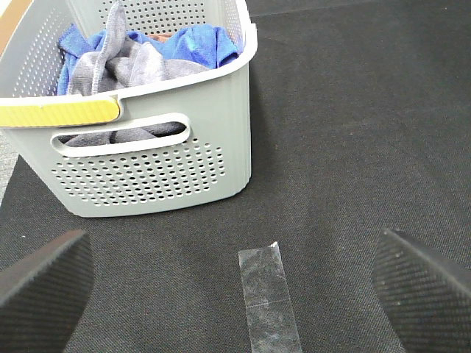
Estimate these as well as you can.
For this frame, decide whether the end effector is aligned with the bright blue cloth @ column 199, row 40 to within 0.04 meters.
no
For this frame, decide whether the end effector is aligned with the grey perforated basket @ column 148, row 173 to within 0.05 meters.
no
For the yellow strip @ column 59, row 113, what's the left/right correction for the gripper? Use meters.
It's 0.132 meters to the left.
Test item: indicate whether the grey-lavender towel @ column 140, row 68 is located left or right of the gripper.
Should be left.
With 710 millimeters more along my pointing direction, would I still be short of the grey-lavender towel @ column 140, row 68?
no
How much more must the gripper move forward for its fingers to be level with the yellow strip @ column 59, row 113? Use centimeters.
I'd say 17.7 centimeters.
